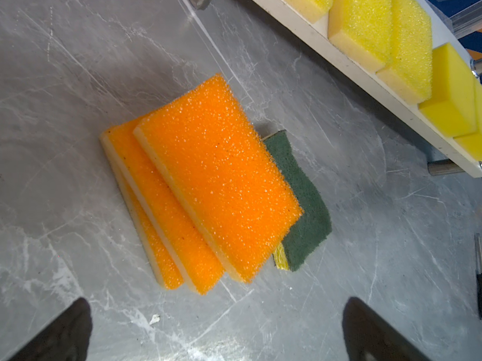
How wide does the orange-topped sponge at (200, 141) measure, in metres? 0.070 m
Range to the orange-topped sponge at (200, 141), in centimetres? 16.5 cm
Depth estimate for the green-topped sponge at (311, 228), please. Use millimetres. 255 mm
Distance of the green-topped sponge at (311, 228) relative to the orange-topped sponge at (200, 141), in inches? 6.1 in
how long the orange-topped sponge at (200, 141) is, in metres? 0.112 m
